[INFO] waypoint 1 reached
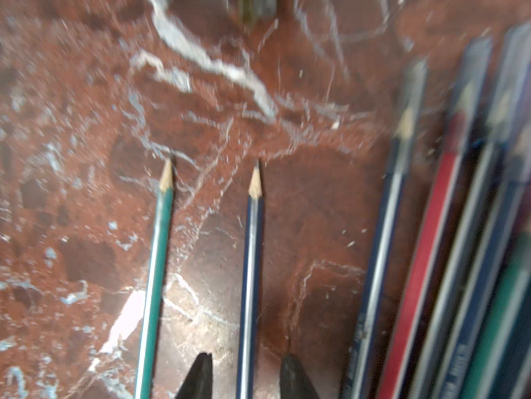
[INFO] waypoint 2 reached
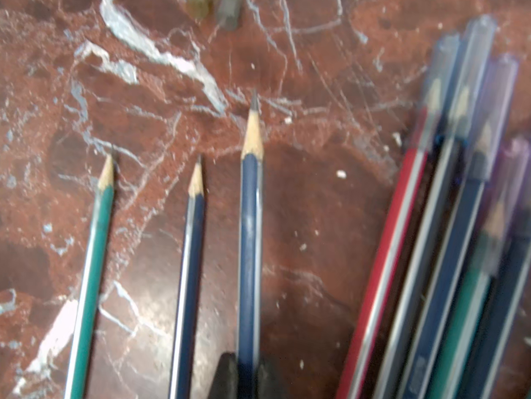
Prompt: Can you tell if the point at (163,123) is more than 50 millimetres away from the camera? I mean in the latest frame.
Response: Yes.

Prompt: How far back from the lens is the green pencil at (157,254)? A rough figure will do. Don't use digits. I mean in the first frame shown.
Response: One hundred twenty-nine millimetres.

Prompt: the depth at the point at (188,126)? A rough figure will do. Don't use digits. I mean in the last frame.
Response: One hundred twenty-five millimetres.

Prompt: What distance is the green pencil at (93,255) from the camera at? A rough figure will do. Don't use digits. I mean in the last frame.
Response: One hundred fifteen millimetres.

